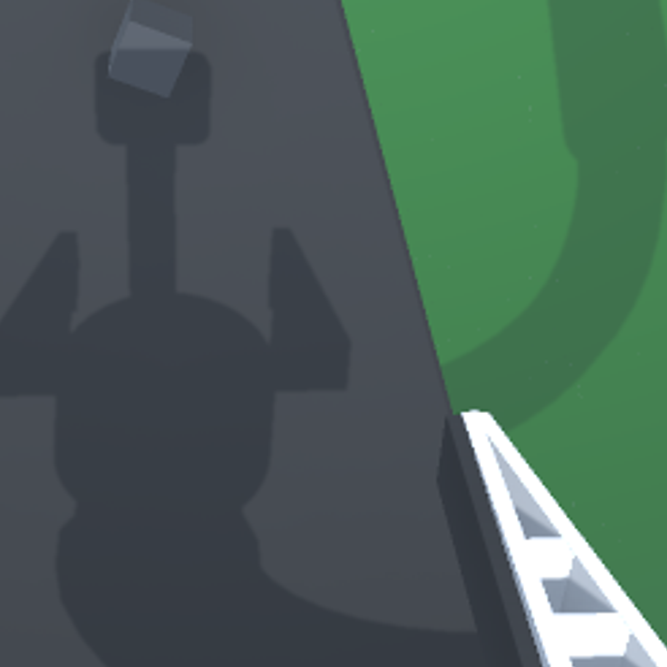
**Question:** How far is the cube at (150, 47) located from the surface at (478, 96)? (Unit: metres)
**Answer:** The distance separating the cube at (150, 47) and the surface at (478, 96) is roughly 0.93 m.

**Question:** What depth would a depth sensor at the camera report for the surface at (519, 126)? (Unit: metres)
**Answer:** The distance from the camera to the surface at (519, 126) is 1.22 m.

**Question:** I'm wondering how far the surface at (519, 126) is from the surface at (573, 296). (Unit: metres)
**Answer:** The surface at (573, 296) and the surface at (519, 126) sit about 0.28 m from each other.

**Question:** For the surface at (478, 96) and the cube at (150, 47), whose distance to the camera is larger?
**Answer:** Comparing the surface at (478, 96) with the cube at (150, 47), the object at greater depth is the surface at (478, 96).

